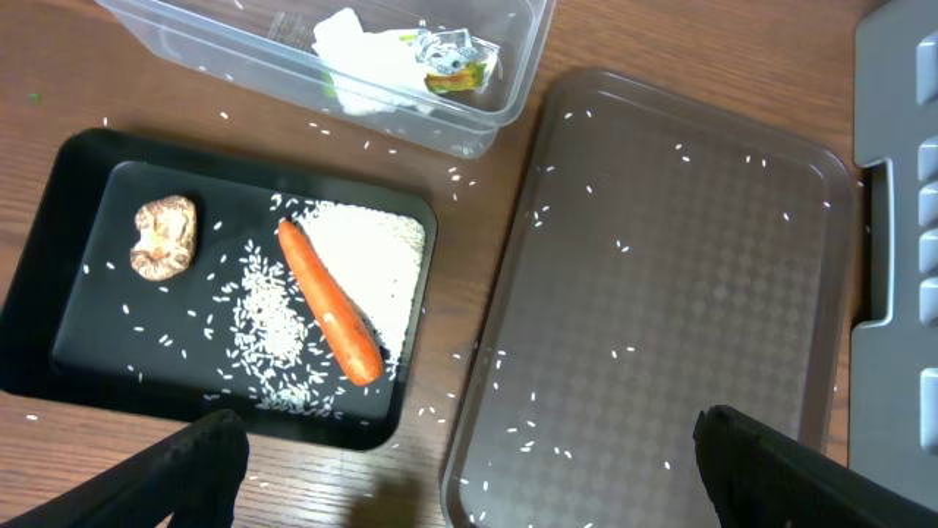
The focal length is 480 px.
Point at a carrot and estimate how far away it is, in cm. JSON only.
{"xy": [343, 327], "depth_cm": 34.7}
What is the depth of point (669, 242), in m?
0.41
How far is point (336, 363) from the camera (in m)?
0.36
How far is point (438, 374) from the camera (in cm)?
37.6
